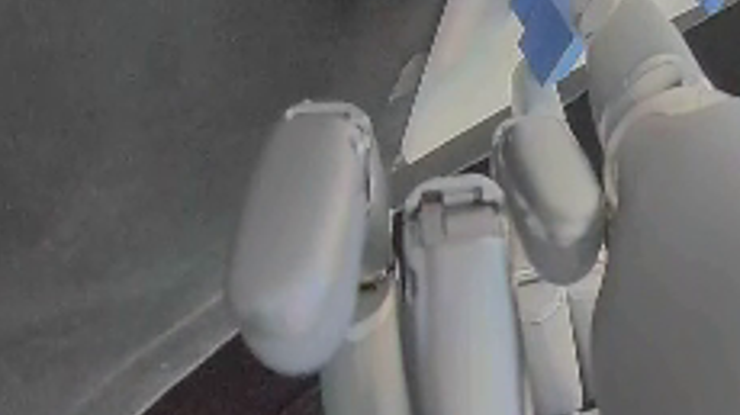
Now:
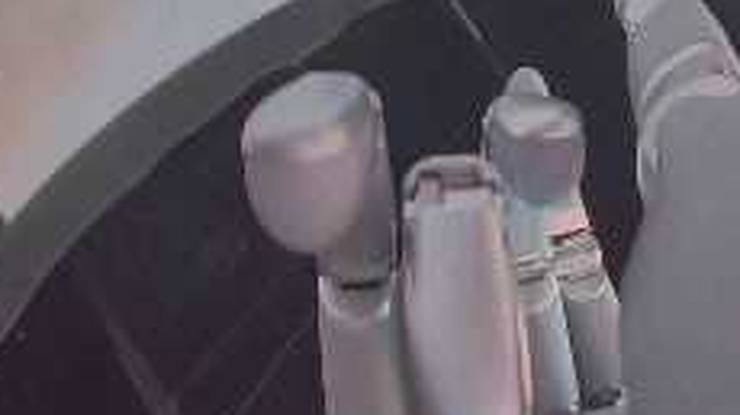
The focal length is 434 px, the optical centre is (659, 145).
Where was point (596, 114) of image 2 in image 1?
out of view
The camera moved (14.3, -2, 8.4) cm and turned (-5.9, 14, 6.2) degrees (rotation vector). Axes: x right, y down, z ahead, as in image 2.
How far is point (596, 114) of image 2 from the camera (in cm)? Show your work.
Match in image 1: out of view, so can't triangulate
Depth ~ 98.7 cm
